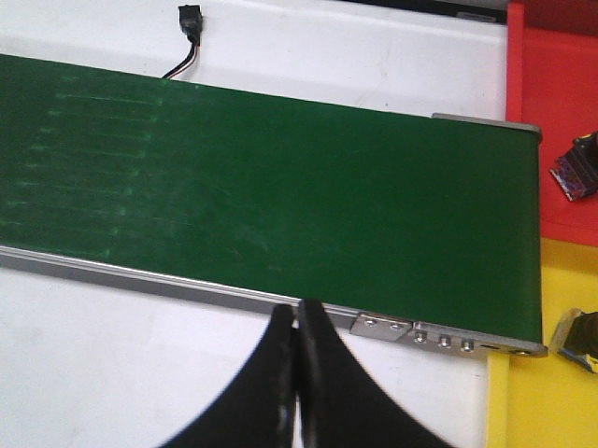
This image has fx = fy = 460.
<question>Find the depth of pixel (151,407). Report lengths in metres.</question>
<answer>Around 0.325 metres.</answer>
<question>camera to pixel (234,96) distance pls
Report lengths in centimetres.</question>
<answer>Around 34.2 centimetres.</answer>
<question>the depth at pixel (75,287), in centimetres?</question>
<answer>Around 35.9 centimetres.</answer>
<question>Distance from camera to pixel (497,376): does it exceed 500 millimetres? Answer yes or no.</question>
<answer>No.</answer>
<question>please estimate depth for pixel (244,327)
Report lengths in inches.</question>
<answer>Around 13.7 inches.</answer>
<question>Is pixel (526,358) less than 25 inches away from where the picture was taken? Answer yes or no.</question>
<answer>Yes.</answer>
